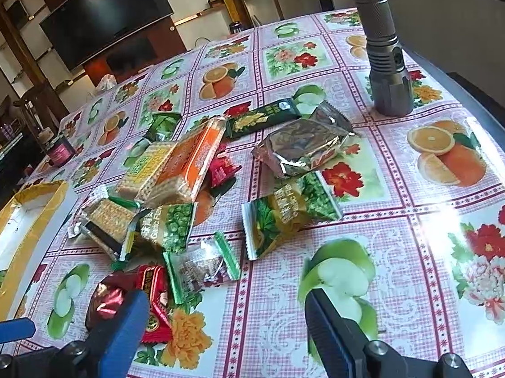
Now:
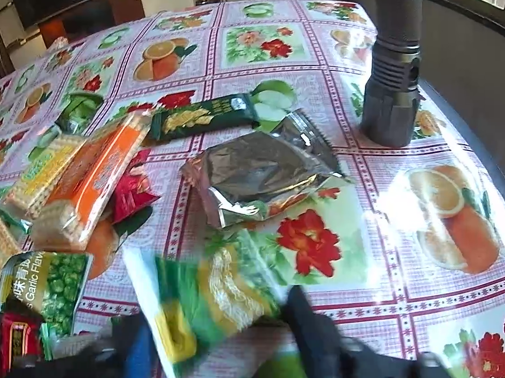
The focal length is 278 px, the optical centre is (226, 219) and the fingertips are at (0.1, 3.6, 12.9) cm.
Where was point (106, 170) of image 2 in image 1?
[201, 155]
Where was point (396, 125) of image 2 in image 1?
[396, 99]
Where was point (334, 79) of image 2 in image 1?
[352, 76]
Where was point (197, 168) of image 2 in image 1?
[262, 149]
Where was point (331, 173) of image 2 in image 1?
[348, 133]
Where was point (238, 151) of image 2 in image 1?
[288, 132]
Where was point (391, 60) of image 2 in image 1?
[379, 53]
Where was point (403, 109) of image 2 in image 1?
[397, 86]
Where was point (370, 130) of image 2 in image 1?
[381, 108]
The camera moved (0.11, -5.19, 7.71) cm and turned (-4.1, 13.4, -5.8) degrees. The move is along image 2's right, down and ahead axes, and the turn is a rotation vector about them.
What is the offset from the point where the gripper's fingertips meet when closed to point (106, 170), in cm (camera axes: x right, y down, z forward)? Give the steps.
In image 1: (201, 155)
Lens distortion: significant, but it mostly cancels in the depth
Corrected for the turn = (201, 155) rotated by (4.1, -13.4, 5.8) degrees = (140, 124)
Disparity in y = 124 − 170 = -46 px
Pixels from centre = 124 − 219 = -95 px
Depth = (focal length × move down − pixels from centre × move ahead) ÷ disparity = (278 × (-5.19) − (-95) × 7.71) ÷ (-46) = (-1442.82 − (-732.45)) ÷ (-46) = -710.37 ÷ (-46) = 15.4 cm
Right of the camera ≈ -7.2 cm
Down from the camera ≈ -2.9 cm
From the fingertips = (right, down, depth) − fingertips = (-7.2, -2.9, 15.4) − (0.1, 3.6, 12.9) = (-7.3, -6.5, 2.5) cm
Between the fingers? no
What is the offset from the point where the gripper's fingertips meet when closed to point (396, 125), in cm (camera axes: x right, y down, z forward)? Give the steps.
In image 1: (396, 99)
Lens distortion: too large to triangulate
Depth by eye ≈ 16.8 cm
Right of the camera ≈ 12.5 cm
Down from the camera ≈ -6.9 cm
From the fingertips = (right, down, depth) − fingertips = (12.5, -6.9, 16.8) − (0.1, 3.6, 12.9) = (12.4, -10.5, 3.9) cm
Between the fingers? no
